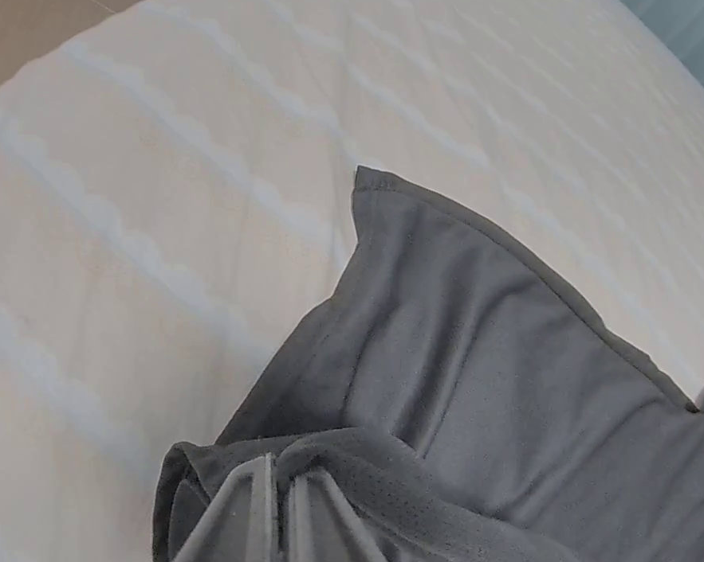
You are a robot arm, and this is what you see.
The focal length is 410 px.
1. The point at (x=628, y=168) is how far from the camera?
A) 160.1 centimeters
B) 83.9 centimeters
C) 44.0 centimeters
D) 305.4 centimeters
C)
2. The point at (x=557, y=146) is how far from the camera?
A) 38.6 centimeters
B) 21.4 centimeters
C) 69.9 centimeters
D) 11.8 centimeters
A)
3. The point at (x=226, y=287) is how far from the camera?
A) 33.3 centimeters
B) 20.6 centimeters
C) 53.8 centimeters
B)
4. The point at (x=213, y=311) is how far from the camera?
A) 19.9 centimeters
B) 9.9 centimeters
A)
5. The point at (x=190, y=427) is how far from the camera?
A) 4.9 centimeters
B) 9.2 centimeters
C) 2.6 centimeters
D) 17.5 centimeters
D)
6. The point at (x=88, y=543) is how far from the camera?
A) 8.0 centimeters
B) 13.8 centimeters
B)
